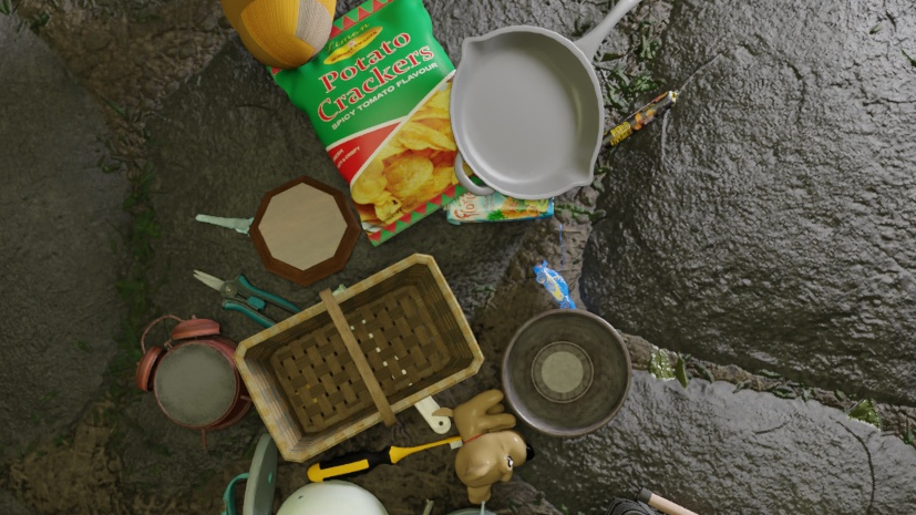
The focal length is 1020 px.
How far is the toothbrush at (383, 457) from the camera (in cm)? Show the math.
Opposite edges: (307, 476), (458, 436)
Actual span across the line of sight ~ 18.7 cm
Apparent span = sqrt((458 - 307)**2 + (476 - 436)**2) = 156 px
Distance from the camera = focal length * actual span / apparent span = 1020 * 18.7 / 156 = 122.3 cm
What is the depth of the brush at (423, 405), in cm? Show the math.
Opposite edges: (336, 288), (448, 431)
Actual span across the line of sight ~ 21.9 cm
Apparent span = sqrt((448 - 336)**2 + (431 - 288)**2) = 182 px
Distance from the camera = focal length * actual span / apparent span = 1020 * 21.9 / 182 = 122.7 cm
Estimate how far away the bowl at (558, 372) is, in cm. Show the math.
Opposite edges: (501, 372), (631, 372)
Actual span across the line of sight ~ 15.0 cm
Apparent span = 631 - 501 = 130 px
Distance from the camera = focal length * actual span / apparent span = 1020 * 15.0 / 130 = 117.7 cm
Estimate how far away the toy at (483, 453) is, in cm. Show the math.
Opposite edges: (448, 411), (490, 497)
Actual span across the line of sight ~ 11.0 cm
Apparent span = sqrt((490 - 448)**2 + (497 - 411)**2) = 96 px
Distance from the camera = focal length * actual span / apparent span = 1020 * 11.0 / 96 = 116.9 cm
